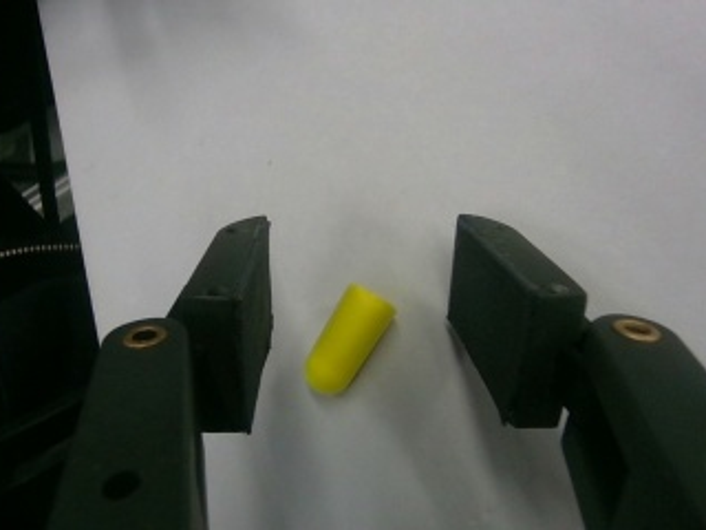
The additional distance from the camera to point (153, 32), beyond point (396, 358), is 8.5 centimetres.
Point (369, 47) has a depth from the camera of 15.2 centimetres.
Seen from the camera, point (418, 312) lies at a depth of 11.2 centimetres.
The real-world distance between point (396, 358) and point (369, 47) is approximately 10.0 centimetres.
